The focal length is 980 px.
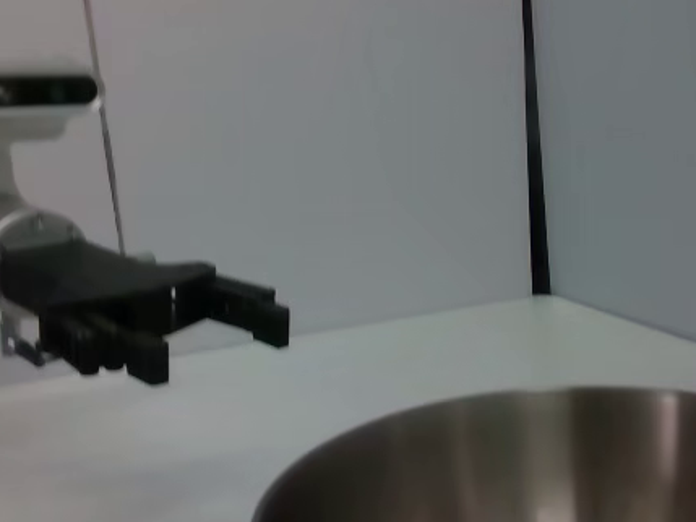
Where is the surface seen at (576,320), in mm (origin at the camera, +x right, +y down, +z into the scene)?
(218, 57, 925)

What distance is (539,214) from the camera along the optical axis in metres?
1.023

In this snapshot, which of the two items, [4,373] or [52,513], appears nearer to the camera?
[52,513]

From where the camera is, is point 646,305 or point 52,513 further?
point 646,305

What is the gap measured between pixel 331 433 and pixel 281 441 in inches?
1.40

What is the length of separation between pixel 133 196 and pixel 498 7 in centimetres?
39.4

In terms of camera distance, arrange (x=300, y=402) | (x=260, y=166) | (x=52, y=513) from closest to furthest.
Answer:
(x=52, y=513) → (x=300, y=402) → (x=260, y=166)

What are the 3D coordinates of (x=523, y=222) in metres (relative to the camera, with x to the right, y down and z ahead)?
(0.182, -0.040, 1.014)

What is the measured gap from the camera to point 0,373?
85.5 cm

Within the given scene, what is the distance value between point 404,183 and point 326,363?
0.205m

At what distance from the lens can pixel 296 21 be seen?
88.5 centimetres

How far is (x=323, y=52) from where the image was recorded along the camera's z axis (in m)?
0.899

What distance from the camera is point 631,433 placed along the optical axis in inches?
16.94

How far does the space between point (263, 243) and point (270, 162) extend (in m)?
0.075

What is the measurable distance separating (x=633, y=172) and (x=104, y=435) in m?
0.496

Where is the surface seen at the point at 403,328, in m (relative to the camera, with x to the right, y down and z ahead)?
(0.053, 0.065, 0.947)

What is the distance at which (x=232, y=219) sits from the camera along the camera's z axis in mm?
897

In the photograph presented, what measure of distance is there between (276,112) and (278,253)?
12.9 centimetres

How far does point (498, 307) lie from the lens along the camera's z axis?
997 millimetres

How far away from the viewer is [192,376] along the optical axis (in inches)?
33.25

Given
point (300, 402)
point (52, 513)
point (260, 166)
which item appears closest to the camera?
point (52, 513)

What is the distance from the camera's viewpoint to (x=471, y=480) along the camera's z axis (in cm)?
44.8
